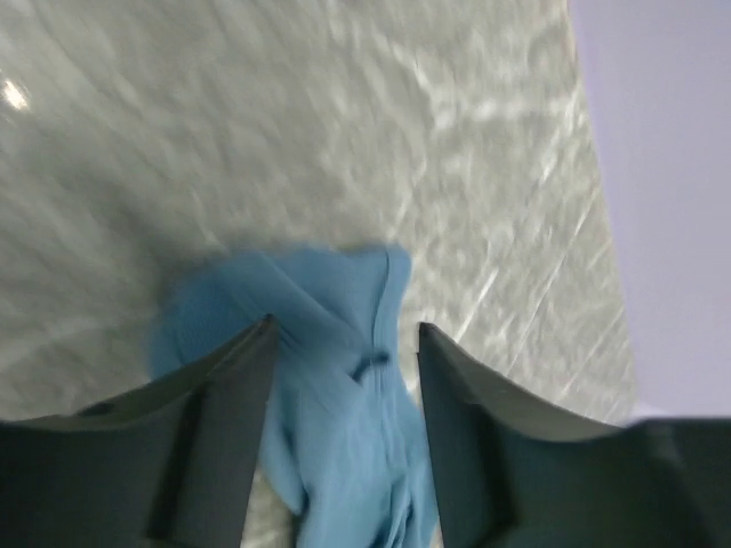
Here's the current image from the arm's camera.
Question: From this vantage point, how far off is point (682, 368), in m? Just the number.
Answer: 0.645

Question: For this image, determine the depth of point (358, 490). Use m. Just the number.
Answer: 0.263

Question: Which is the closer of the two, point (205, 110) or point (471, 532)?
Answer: point (471, 532)

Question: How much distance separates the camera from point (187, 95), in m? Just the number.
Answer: 0.175

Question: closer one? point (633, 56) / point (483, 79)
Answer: point (483, 79)

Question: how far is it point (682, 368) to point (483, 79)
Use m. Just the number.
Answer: 0.587

